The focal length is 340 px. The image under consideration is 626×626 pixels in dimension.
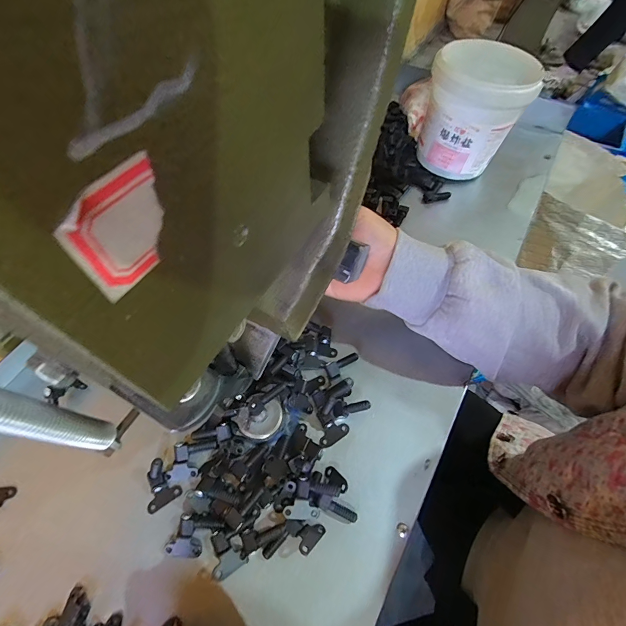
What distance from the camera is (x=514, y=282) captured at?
29.3 cm

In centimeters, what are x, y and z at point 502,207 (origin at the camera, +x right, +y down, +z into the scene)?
(25.1, -13.9, 45.3)

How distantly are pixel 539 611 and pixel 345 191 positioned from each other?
0.944 feet

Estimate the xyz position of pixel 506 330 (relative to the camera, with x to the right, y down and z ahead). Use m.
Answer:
(0.164, 0.015, 0.292)

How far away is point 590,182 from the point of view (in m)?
0.800

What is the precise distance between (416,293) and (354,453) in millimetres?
154

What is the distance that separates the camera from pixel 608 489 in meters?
0.223

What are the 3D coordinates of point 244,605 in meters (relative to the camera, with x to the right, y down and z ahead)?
(-0.051, 0.217, 0.255)

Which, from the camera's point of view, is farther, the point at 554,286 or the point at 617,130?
the point at 617,130

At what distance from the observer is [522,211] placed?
17.81 inches

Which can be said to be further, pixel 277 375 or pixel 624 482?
pixel 277 375

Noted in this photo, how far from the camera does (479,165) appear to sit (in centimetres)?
46.2

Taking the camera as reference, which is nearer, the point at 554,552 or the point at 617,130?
the point at 554,552

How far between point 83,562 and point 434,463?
300mm

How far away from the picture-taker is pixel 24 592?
0.865 feet

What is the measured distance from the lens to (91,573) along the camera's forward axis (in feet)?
0.883

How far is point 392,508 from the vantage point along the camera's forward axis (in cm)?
28.9

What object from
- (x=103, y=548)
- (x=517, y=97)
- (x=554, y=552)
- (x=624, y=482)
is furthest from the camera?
(x=517, y=97)

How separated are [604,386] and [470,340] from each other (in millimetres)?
117

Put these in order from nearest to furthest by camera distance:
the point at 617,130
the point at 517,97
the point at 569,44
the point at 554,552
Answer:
1. the point at 554,552
2. the point at 517,97
3. the point at 617,130
4. the point at 569,44

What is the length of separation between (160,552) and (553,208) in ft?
2.412

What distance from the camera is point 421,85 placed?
1.753ft
